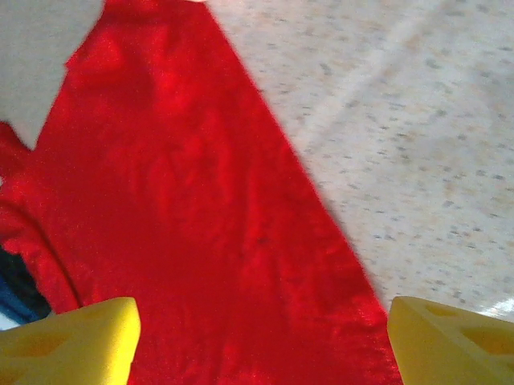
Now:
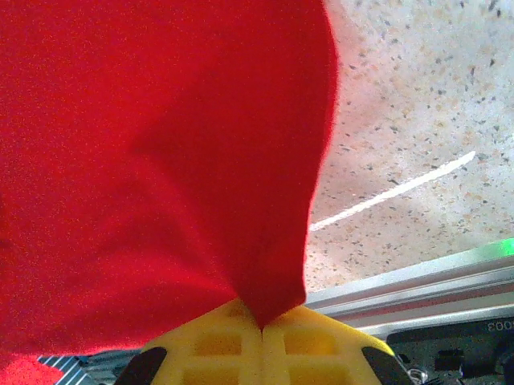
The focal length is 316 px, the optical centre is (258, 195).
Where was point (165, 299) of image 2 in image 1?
out of view
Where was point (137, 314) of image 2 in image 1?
out of view
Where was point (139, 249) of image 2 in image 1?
out of view
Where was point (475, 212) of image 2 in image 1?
out of view
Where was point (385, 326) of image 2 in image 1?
out of view
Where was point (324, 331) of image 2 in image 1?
on the gripper
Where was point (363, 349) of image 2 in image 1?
on the gripper
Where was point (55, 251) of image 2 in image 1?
out of view
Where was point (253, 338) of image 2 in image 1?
on the gripper
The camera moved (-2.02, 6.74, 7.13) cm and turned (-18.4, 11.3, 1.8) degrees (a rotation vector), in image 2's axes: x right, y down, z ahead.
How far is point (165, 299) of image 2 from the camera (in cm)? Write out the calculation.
Same point in image 1: out of view, so can't triangulate
Depth: about 23.4 cm
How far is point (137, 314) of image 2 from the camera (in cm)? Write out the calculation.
Same point in image 1: out of view, so can't triangulate
Depth: about 24.9 cm
